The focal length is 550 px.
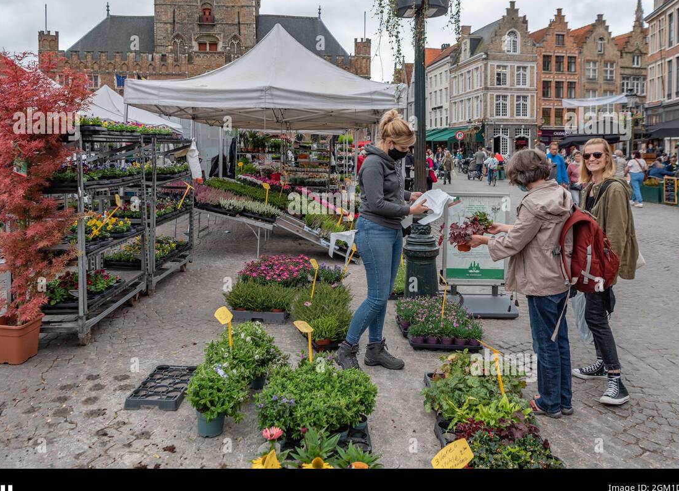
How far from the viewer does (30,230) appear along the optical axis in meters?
4.64

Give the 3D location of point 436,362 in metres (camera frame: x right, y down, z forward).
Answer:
(0.86, 1.04, 4.95)

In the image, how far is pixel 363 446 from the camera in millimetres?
3349

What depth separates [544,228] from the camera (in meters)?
3.66

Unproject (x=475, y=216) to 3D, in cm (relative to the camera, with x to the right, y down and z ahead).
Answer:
(112, -24, 459)

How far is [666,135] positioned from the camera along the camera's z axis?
20.7m

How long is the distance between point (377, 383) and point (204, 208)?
590 cm

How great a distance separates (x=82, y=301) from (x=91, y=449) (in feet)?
7.03

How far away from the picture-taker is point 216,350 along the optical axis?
4.06 metres

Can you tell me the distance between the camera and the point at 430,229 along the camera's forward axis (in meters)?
6.33

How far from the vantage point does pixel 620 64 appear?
57.8 metres

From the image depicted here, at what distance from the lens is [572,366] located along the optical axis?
4.95m

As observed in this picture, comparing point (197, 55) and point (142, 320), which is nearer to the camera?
point (142, 320)

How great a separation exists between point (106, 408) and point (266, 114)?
8839 mm

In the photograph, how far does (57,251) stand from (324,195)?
6.95m

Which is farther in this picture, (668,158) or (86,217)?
(668,158)

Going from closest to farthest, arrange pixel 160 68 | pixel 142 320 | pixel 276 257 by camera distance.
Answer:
pixel 142 320 → pixel 276 257 → pixel 160 68

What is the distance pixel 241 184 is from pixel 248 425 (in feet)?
26.4

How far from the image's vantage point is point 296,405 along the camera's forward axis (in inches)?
130

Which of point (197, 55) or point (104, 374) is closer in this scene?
point (104, 374)

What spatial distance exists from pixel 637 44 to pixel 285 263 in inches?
2535

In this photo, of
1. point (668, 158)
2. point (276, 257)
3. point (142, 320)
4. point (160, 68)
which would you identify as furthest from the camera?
point (160, 68)

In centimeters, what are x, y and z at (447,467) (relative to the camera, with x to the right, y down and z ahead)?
(53, 108, 275)
